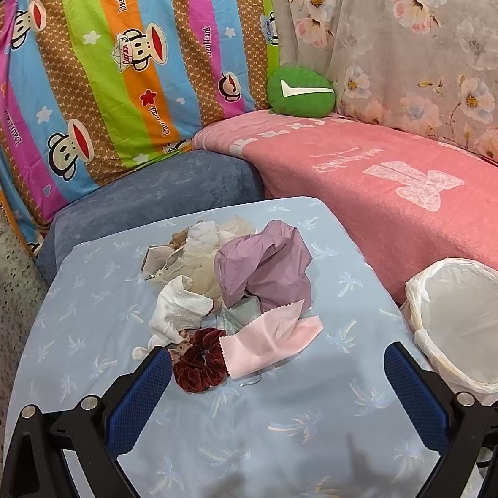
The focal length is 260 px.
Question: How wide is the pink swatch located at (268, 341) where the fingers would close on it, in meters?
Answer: Approximately 0.058m.

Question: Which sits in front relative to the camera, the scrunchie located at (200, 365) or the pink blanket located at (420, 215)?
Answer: The scrunchie.

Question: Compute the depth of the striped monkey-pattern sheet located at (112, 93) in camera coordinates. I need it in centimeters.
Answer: Approximately 61.8cm.

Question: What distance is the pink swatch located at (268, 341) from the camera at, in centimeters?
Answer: Approximately 27.9cm.

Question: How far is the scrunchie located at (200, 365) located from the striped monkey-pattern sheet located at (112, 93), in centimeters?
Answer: Approximately 96.2cm.

